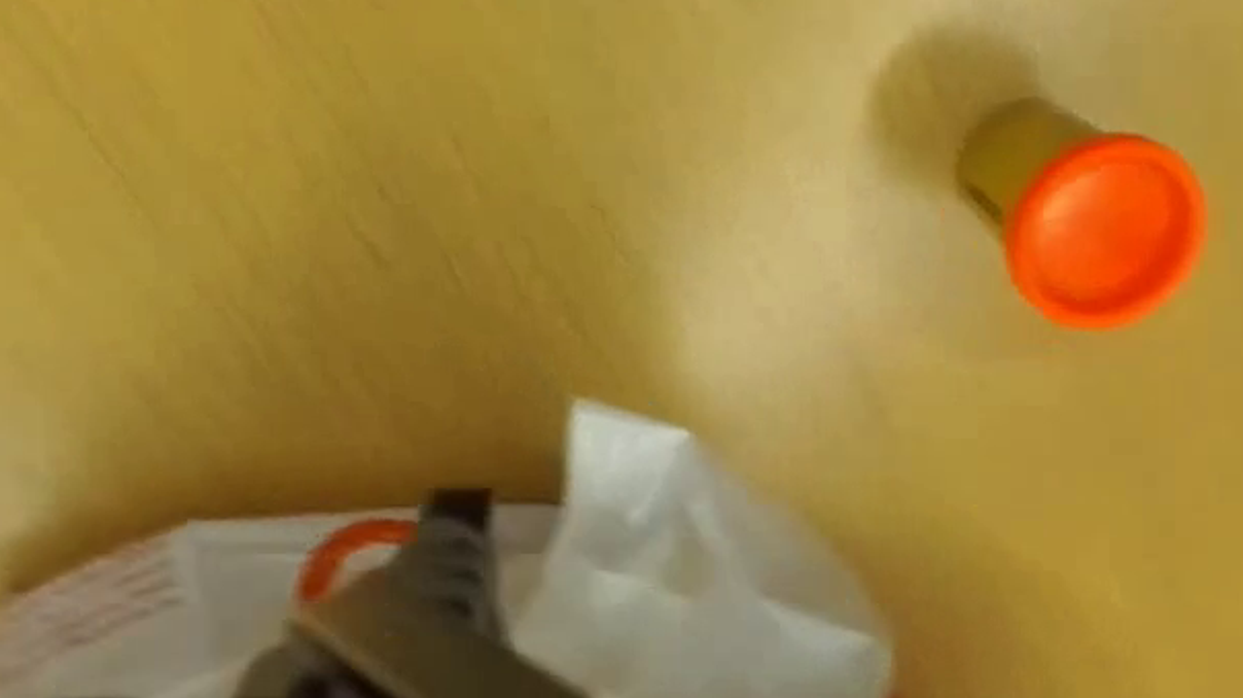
How wide is the orange lid, so I know how far to open the claw? Answer in cm. Approx. 5.0 cm.
How far does the camera sit from the orange lid? Answer in cm. Approx. 38.2 cm.
